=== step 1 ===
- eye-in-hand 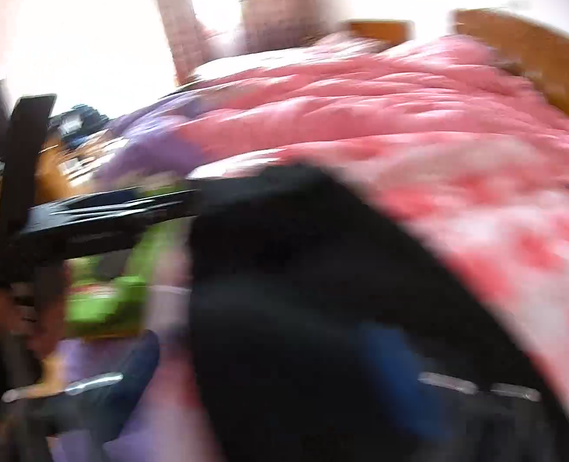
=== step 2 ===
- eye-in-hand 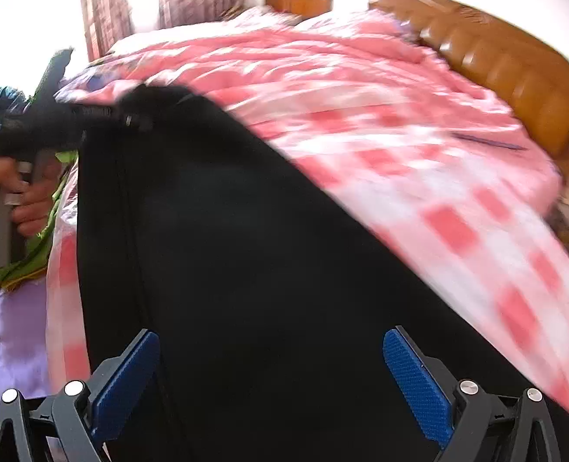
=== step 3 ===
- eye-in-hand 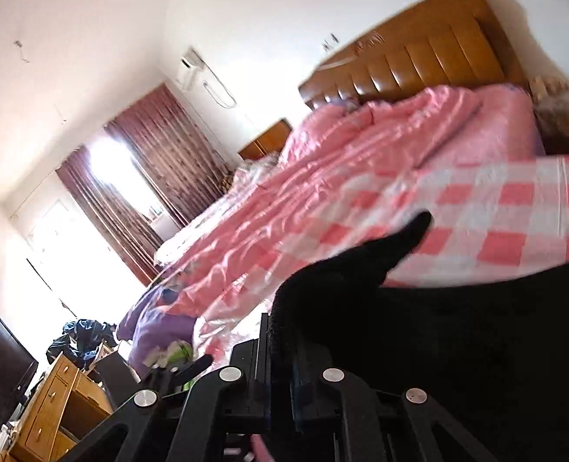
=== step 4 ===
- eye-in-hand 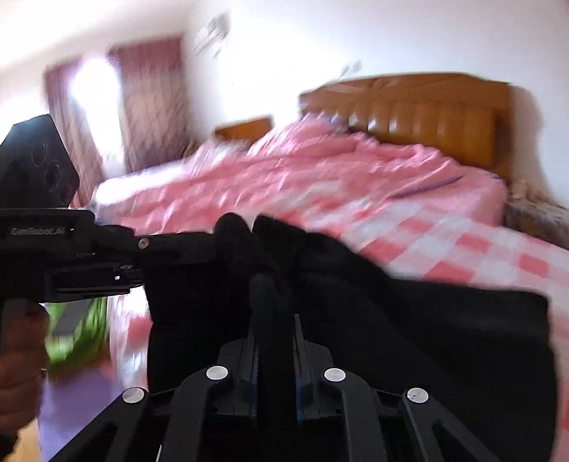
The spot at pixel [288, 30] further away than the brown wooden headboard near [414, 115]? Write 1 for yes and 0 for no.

1

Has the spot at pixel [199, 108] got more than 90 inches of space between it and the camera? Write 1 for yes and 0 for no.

1

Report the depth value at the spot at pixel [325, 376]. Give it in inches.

2.8 inches

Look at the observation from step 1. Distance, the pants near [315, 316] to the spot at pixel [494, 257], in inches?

6.9 inches

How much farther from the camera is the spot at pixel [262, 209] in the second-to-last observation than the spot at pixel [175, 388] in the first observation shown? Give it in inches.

41.8 inches

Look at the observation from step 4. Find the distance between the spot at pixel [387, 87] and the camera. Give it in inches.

61.5 inches

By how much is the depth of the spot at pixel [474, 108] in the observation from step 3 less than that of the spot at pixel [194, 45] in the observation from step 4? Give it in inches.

100.3 inches

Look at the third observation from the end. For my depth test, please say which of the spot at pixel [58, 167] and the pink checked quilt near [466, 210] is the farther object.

The spot at pixel [58, 167]

